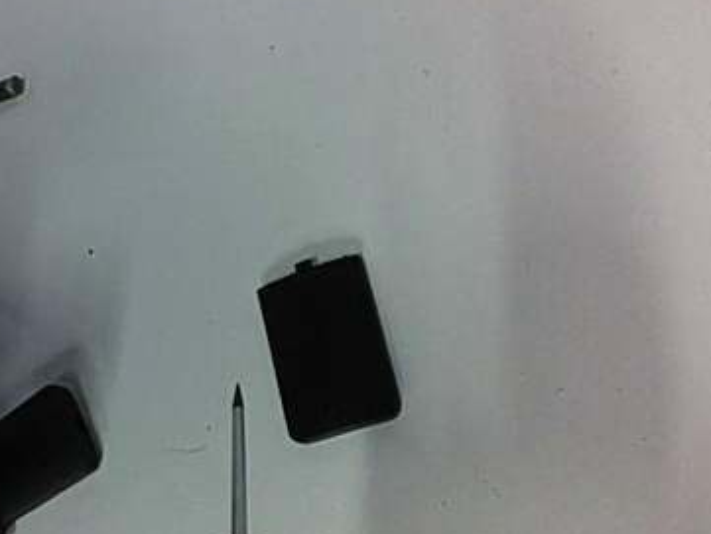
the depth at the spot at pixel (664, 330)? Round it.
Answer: 20 centimeters or so.
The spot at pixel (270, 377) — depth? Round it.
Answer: That's 23 centimeters.
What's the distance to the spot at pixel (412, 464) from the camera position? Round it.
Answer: It's 21 centimeters away.
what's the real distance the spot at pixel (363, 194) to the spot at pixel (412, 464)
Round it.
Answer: Straight line: 9 centimeters.
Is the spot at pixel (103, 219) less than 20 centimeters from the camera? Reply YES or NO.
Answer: NO
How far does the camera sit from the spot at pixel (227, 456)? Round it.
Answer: Estimated at 23 centimeters.
